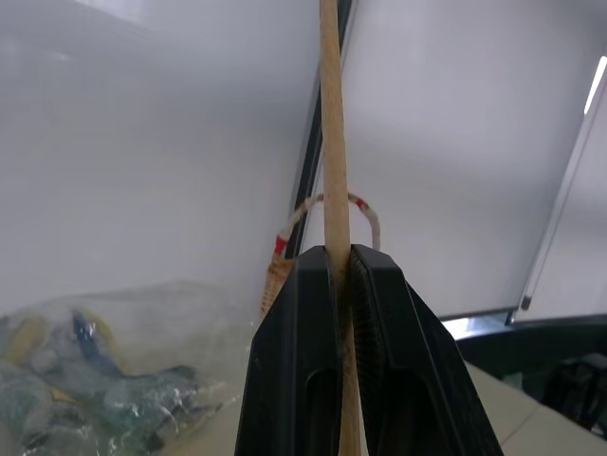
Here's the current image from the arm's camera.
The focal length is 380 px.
Input: Which has the larger depth value, pixel (385, 259) or pixel (27, 333)?
Output: As for pixel (385, 259) and pixel (27, 333), the farther away is pixel (27, 333).
Input: Depth estimate for pixel (328, 125), please. [m]
Output: From where the picture was taken, pixel (328, 125) is about 0.101m away.
Input: Pixel (181, 408) — depth in m?
Output: The z-distance from the camera to pixel (181, 408) is 0.385m.
Input: Seen from the camera, which is farther off, pixel (180, 437) or pixel (328, 38)?
Output: Given pixel (180, 437) and pixel (328, 38), the farther one from the lens is pixel (180, 437).
Input: Distance of pixel (328, 125) relative to pixel (347, 237) in m?
Output: The distance of pixel (347, 237) from pixel (328, 125) is about 0.031m.
Input: I'd like the distance from the camera to pixel (347, 237). [m]
Output: The z-distance from the camera to pixel (347, 237) is 0.096m.
Input: what is distance between pixel (180, 437) and pixel (328, 38)
[m]
Output: The distance of pixel (180, 437) from pixel (328, 38) is about 0.407m.
